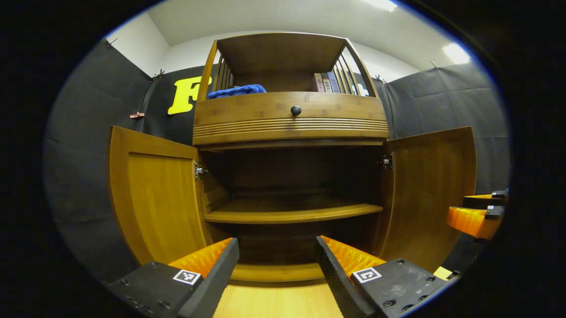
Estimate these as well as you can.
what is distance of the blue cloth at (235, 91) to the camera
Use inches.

17.4 inches

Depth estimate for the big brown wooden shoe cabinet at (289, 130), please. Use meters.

0.389 meters

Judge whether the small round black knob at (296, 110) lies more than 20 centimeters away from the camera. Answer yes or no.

yes

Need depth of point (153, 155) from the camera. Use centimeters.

19.6 centimeters

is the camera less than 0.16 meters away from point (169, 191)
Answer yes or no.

no

